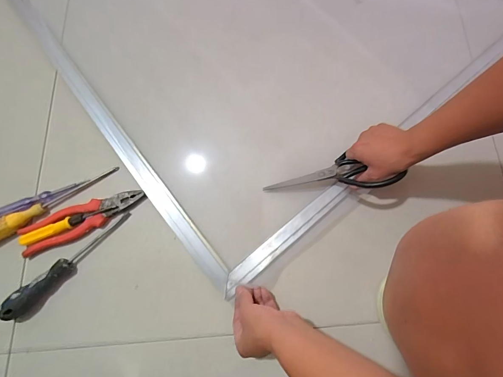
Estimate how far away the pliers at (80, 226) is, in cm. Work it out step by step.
Opposite edges: (17, 242), (145, 195)
True size parallel to the image plane ≈ 21.8 cm
Size in pixels = sqrt((145 - 17)^2 + (242 - 195)^2) = 136 px
Focal length ≈ 300 px
Distance = focal length * true size / size in pixels = 300 * 21.8 / 136 = 48.1 cm
